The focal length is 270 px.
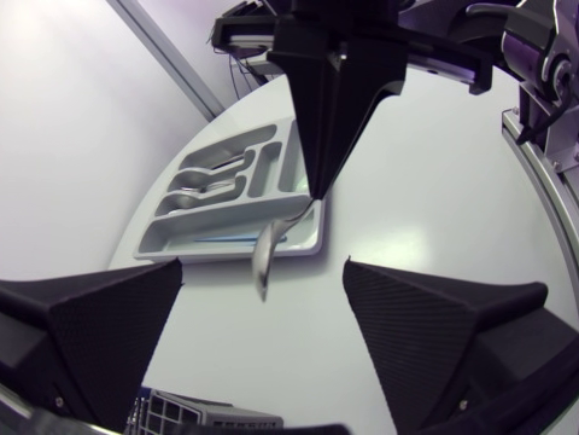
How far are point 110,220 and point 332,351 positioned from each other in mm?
698

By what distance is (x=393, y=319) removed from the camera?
73mm

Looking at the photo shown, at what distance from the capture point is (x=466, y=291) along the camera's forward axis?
2.10 inches

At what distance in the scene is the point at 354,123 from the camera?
0.123 metres

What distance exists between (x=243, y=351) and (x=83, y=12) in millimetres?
1188

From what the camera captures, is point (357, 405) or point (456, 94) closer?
point (357, 405)

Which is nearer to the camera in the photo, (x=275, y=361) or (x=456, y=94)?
(x=275, y=361)

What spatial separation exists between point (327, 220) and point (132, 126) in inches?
30.86

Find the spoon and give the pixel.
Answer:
[265,247]

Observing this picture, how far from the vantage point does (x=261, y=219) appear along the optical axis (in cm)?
41.6

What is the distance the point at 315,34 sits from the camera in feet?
0.369

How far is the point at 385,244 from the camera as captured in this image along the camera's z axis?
29.8 centimetres

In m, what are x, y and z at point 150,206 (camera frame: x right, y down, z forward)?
(-0.383, -0.027, 0.685)

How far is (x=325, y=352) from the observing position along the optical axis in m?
0.258

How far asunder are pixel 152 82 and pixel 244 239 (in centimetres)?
88.0

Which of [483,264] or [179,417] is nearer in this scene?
[179,417]

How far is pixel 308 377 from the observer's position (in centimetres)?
24.9

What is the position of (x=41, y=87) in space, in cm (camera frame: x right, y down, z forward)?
(-70.0, -36.1, 46.9)
